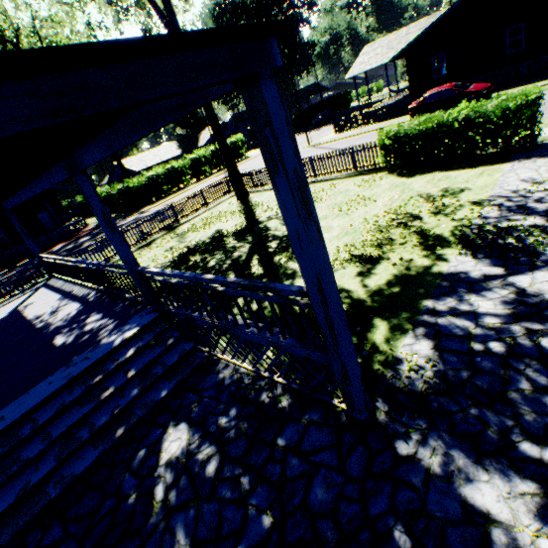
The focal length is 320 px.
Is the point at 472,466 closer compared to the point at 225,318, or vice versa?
the point at 472,466

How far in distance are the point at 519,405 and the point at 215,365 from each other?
4847mm

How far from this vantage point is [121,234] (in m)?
6.57

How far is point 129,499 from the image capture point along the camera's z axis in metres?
4.36

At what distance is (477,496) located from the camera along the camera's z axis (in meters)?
3.20

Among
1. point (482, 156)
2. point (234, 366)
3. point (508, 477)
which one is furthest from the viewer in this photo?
point (482, 156)

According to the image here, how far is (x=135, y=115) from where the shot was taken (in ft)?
12.8

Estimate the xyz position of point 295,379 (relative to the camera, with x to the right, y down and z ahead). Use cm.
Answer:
(33, 165, 496)

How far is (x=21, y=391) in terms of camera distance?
19.5 feet

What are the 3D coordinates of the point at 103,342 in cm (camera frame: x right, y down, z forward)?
(-354, 142, 645)

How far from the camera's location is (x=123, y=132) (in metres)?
4.28

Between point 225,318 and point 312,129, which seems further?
point 312,129

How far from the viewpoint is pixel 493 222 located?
7.72 metres

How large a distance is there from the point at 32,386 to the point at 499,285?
8909mm

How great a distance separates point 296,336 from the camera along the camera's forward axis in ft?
14.0

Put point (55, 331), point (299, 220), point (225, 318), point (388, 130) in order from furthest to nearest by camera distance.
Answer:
point (388, 130)
point (55, 331)
point (225, 318)
point (299, 220)

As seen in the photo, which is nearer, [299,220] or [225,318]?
[299,220]

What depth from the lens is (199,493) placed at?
13.5 ft

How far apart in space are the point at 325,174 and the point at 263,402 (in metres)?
14.9

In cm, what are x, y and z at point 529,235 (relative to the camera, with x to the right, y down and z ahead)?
(534, -80, 680)

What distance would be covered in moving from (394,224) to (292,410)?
671 centimetres

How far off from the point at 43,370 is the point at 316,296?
20.7ft

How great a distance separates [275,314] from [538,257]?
208 inches
